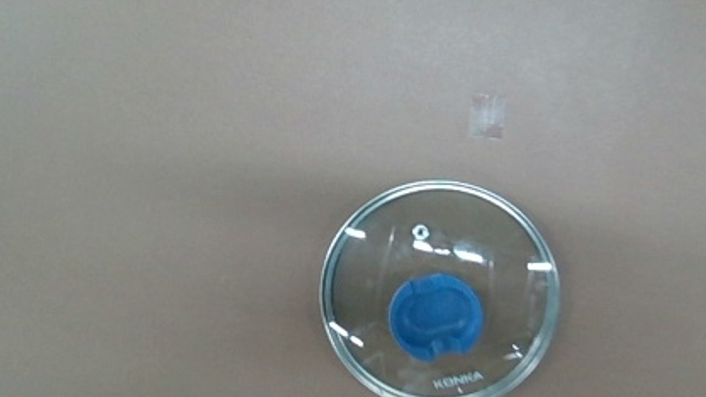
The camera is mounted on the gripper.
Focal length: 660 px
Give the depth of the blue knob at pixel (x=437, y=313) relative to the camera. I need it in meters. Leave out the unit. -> 0.436
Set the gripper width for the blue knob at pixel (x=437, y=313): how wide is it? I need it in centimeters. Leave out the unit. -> 6.1
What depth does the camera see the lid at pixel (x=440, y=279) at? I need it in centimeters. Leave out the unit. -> 43.0
